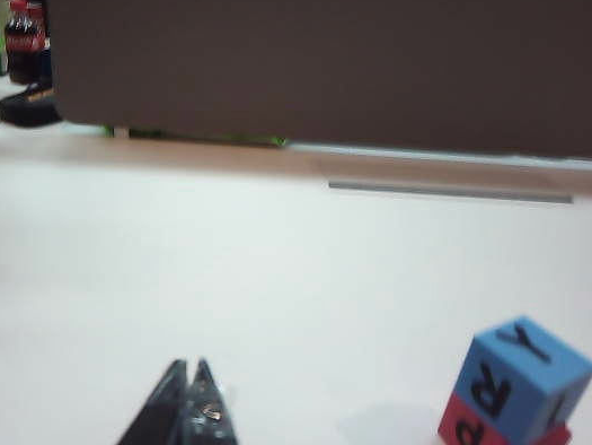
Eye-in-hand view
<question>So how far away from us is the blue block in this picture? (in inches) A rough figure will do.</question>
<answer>about 12 in</answer>
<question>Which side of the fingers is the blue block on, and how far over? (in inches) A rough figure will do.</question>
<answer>right by 7 in</answer>
